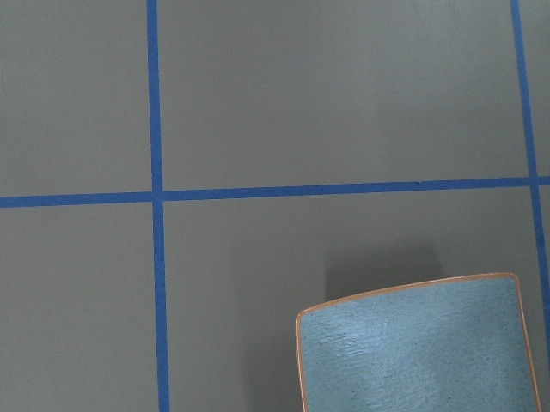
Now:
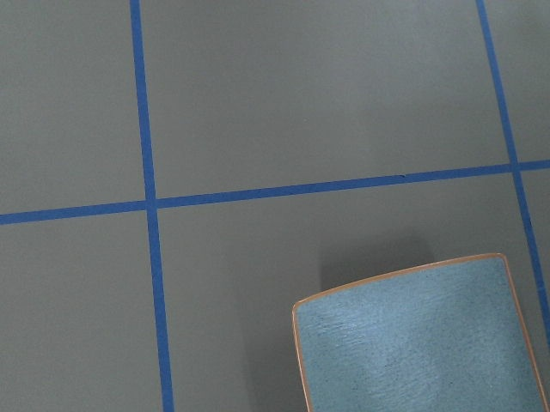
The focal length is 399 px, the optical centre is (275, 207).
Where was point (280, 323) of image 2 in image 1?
[281, 325]
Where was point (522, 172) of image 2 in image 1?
[540, 187]
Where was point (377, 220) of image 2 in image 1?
[388, 227]
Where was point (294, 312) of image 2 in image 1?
[298, 320]
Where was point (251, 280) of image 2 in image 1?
[255, 280]
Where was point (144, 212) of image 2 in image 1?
[150, 204]
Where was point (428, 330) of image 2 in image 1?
[431, 344]
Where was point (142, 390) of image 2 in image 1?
[139, 384]
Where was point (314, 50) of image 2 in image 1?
[336, 43]
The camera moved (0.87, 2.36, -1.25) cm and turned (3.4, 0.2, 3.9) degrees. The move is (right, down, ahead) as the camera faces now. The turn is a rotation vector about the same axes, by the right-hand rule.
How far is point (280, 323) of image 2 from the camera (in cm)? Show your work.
In image 1: (281, 325)
Lens distortion: small
Without the rotation = (281, 325) rotated by (-3.4, -0.2, -3.9) degrees = (289, 351)
Parallax in y = 351 - 323 = 28 px
Pixels from centre = 351 - 207 = 144 px
Depth = (focal length * move down - pixels from centre * move ahead) / parallax = (399 * 2.36 - 144 * (-1.25)) / 28 = (941.64 - (-180)) / 28 = 1121.64 / 28 = 40.1 cm
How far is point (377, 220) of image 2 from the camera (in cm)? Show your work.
In image 1: (388, 227)
Lens distortion: small
Without the rotation = (388, 227) rotated by (-3.4, -0.2, -3.9) degrees = (389, 243)
Parallax in y = 243 - 220 = 23 px
Pixels from centre = 243 - 207 = 36 px
Depth = (focal length * move down - pixels from centre * move ahead) / parallax = (399 * 2.36 - 36 * (-1.25)) / 23 = (941.64 - (-45)) / 23 = 986.64 / 23 = 42.9 cm
